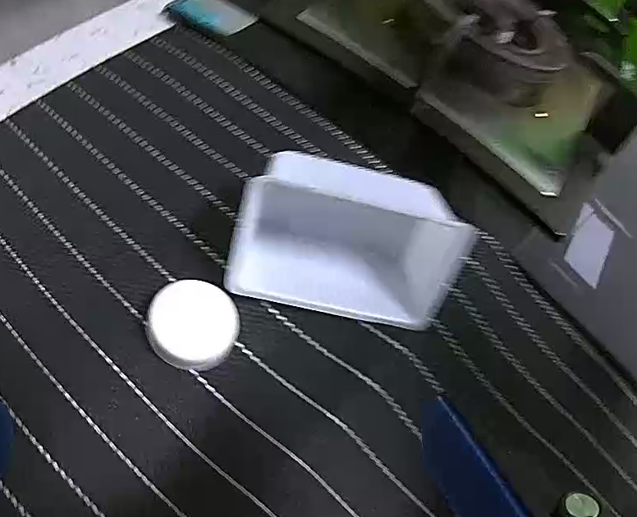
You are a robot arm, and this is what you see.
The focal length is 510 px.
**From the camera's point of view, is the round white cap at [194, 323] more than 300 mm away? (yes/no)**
no

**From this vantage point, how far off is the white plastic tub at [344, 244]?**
about 193 mm

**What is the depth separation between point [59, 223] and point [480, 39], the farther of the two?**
about 83 mm

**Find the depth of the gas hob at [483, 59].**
about 280 mm

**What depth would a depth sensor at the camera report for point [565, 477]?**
about 198 mm

